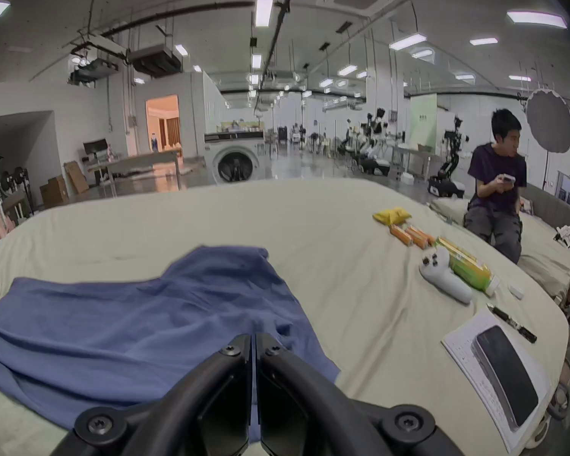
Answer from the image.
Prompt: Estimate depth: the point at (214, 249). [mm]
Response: approx. 318 millimetres

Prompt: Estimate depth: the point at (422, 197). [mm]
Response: approx. 3181 millimetres

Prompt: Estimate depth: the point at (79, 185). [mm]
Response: approx. 3594 millimetres

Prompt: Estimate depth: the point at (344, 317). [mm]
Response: approx. 276 millimetres

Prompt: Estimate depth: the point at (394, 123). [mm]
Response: approx. 5907 millimetres

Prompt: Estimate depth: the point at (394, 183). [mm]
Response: approx. 3881 millimetres

